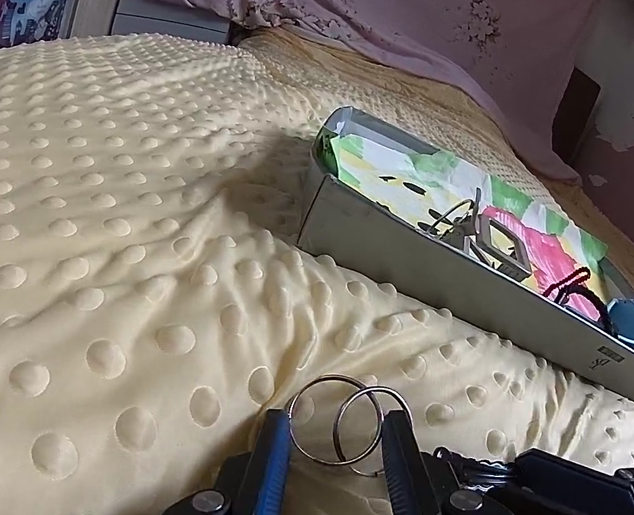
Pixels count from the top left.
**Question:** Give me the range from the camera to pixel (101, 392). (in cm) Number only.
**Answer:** 8.9

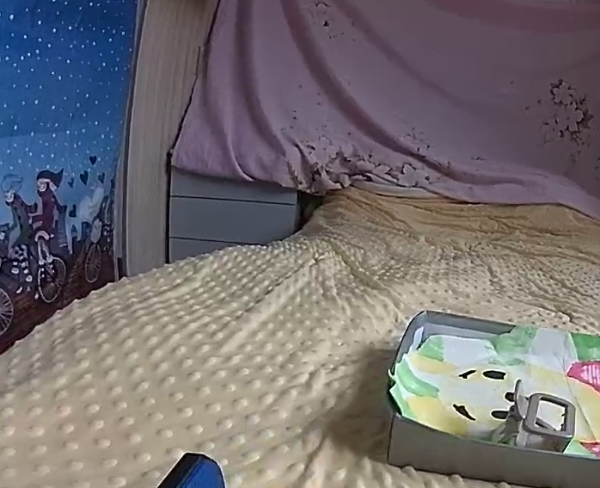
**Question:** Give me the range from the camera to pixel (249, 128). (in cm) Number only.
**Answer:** 158.0

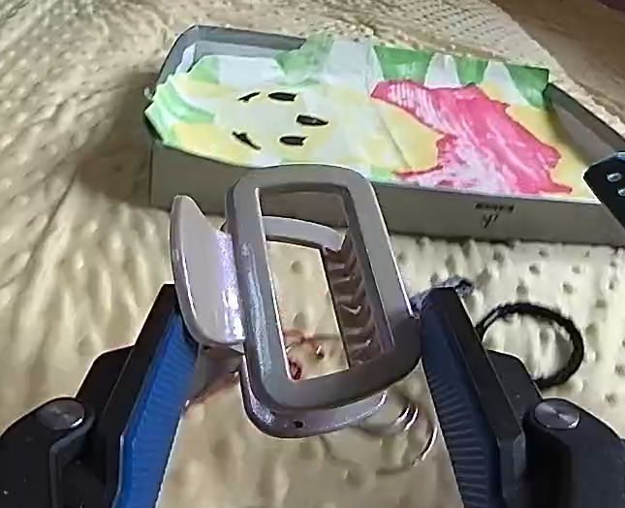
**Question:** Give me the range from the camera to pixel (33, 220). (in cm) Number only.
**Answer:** 26.9

